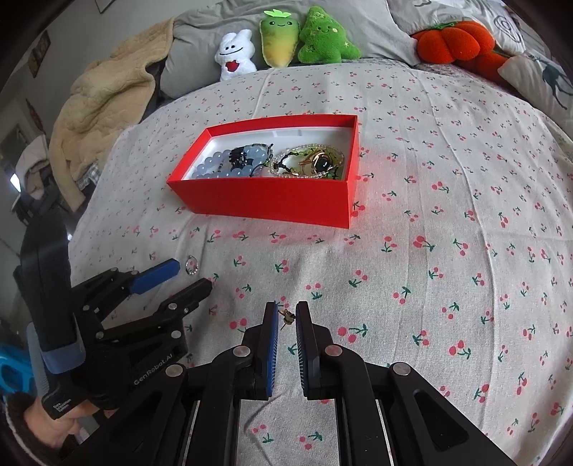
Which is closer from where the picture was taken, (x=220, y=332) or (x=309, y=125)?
(x=220, y=332)

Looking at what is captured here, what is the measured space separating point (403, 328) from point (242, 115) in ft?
1.28

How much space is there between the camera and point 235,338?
0.495ft

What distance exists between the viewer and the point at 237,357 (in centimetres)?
7.2

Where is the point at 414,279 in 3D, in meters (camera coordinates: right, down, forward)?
(0.090, 0.019, 0.137)

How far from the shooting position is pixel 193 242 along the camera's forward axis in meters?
0.21

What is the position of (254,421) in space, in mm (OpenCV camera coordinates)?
(-21, 107, 109)

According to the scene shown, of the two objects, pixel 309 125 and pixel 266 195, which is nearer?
pixel 266 195

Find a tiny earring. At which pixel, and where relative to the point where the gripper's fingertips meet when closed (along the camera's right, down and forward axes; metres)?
(287, 317), offset (-0.001, 0.009, 0.020)

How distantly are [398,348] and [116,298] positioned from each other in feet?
0.72

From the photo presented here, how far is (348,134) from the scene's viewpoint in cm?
17.7

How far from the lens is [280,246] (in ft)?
0.59

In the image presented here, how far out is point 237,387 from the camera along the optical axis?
2.45 inches

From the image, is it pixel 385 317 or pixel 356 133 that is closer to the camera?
pixel 385 317

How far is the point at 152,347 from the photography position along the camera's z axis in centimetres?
10.8

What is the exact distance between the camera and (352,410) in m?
0.05

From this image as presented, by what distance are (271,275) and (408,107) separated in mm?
322

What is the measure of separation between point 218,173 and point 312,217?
0.340ft
